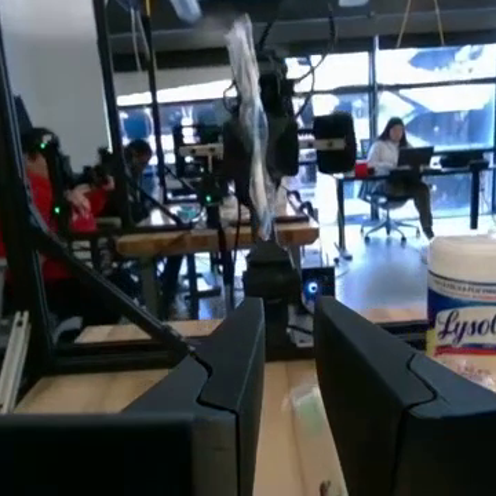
The forward distance from the fingertips along the gripper's axis to the white-lidded Lysol jar at (x=481, y=266) is 300 millimetres.
The lateral correction needed for the white-lidded Lysol jar at (x=481, y=266) is to the right.
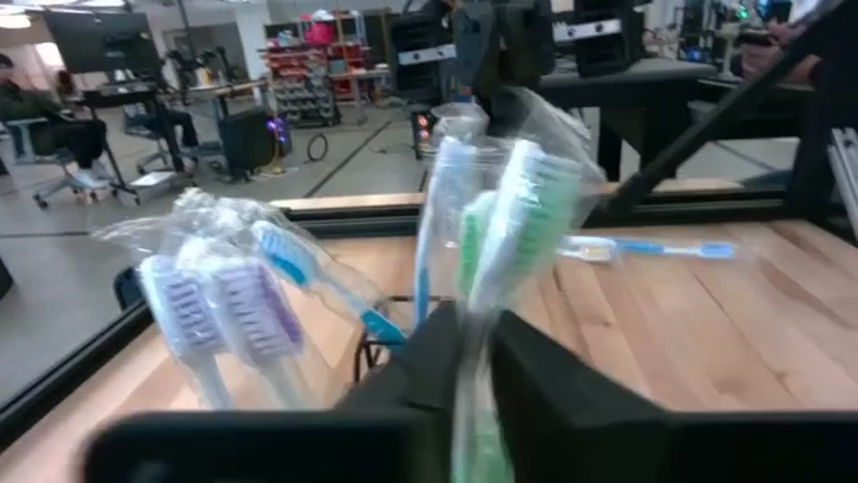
The lateral correction needed for the plastic-sleeved toothbrush at (x=182, y=315) is to the left.
